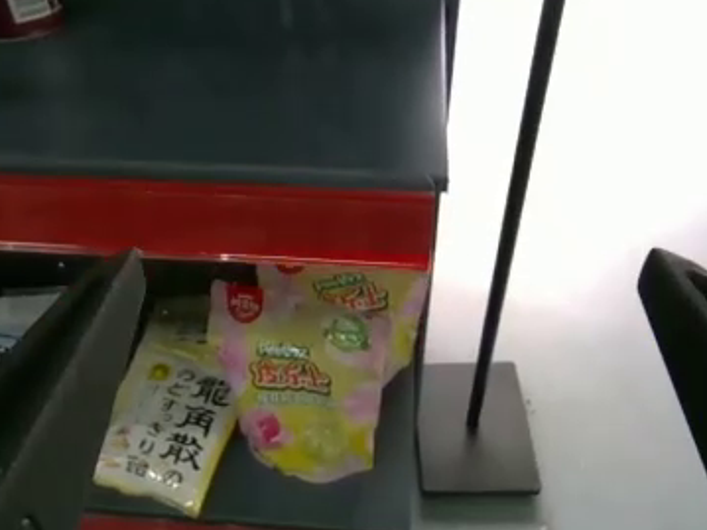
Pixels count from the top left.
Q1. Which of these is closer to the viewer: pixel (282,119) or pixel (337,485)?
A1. Pixel (282,119).

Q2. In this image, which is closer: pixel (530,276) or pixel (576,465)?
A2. Pixel (576,465).

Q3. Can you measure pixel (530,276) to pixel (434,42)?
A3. 124.3 cm.

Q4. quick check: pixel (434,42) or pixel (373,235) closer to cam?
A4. Pixel (373,235).

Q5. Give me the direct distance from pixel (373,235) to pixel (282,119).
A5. 9.2 cm.

